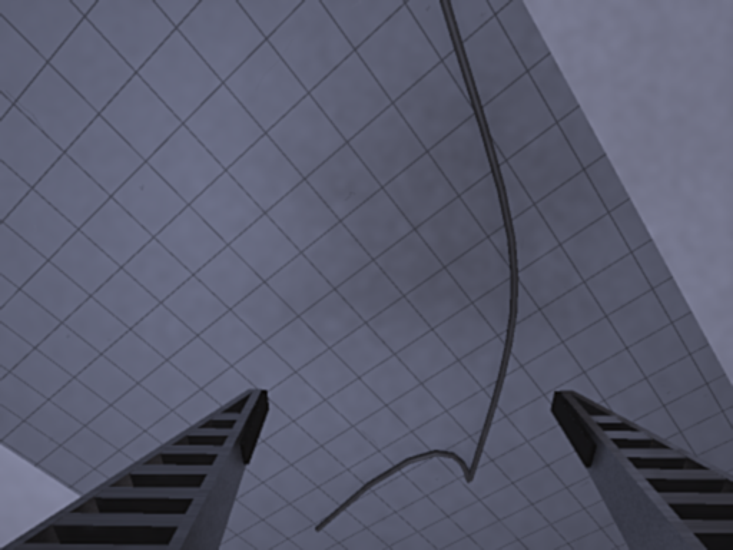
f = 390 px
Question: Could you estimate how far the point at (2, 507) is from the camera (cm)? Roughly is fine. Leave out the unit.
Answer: 29

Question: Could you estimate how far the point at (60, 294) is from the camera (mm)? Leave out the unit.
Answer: 222

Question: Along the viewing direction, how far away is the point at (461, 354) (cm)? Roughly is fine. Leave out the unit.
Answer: 24

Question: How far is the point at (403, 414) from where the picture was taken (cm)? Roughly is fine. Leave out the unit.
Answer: 25

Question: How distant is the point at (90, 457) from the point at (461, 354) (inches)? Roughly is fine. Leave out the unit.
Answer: 10

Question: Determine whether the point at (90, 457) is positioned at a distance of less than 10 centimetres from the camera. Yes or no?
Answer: No

